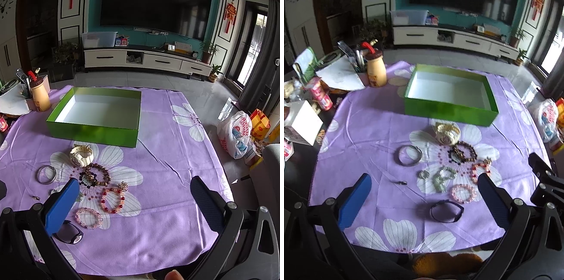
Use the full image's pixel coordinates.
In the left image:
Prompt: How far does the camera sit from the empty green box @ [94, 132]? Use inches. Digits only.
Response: 13.3

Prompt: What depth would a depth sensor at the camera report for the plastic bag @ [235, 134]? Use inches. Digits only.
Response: 34.0

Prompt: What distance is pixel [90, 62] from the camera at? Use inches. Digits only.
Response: 60.8

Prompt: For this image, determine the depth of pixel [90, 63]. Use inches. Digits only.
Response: 61.3

